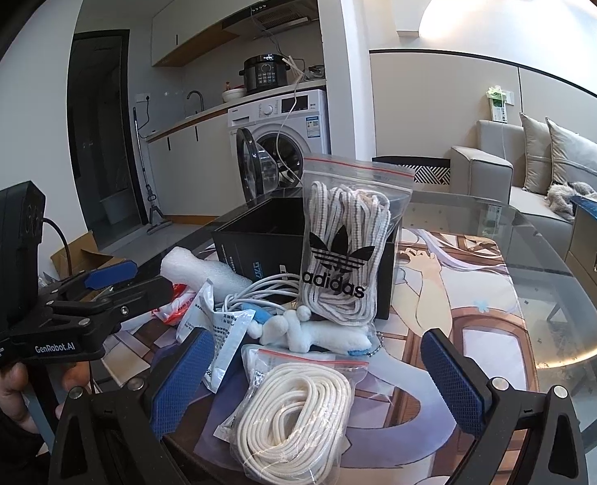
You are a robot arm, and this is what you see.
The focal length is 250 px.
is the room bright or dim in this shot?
bright, well lit indoors
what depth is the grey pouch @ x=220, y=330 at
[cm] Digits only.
17.4
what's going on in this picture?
a gripper is held over a glass table with bagged white cords, a black box and other clutter on it, with a washing machine and a sofa in the background.
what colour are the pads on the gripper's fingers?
dark blue
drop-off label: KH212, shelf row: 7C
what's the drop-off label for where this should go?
KH212
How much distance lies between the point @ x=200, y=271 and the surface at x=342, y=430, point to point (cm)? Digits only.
18.3
